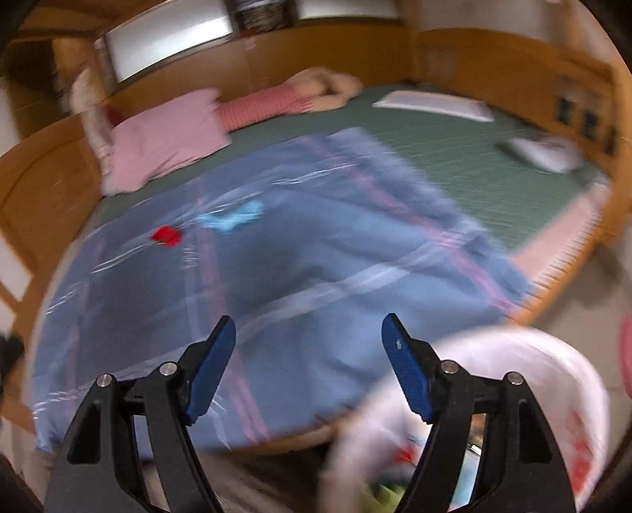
> Work out how far point (416, 255) is from the camera's viewpoint. I need it in mm. Format: JSON
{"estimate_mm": 314}
> For point (344, 44) and point (98, 257), which is farther from the camera? Format: JSON
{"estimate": "point (344, 44)"}
> the depth at point (342, 290) in mm? Format: JSON
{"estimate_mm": 298}
> Looking at this photo, what's the depth of point (382, 107) in mm? Format: JSON
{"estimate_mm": 860}
> Camera distance of point (307, 55) in mm? Format: JSON
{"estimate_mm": 1076}
> what is distance between point (307, 55) and point (416, 255)
I need it in mm. Format: JSON
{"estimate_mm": 1395}
